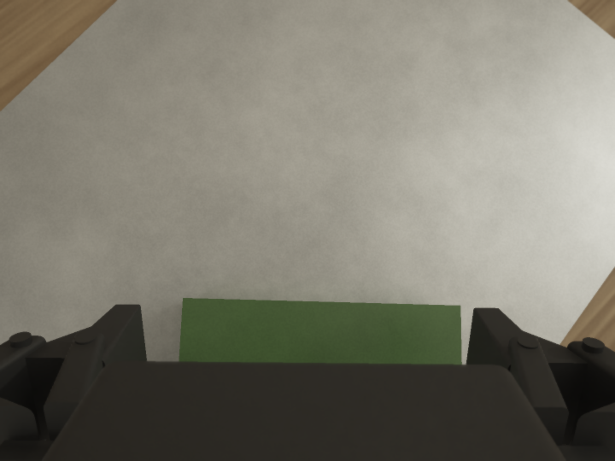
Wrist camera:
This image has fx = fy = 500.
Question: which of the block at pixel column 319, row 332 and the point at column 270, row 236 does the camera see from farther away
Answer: the point at column 270, row 236

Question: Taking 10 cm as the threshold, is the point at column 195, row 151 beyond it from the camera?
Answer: yes

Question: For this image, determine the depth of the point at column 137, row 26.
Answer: ~21.5 cm

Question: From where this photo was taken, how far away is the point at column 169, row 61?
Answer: ~21.4 cm

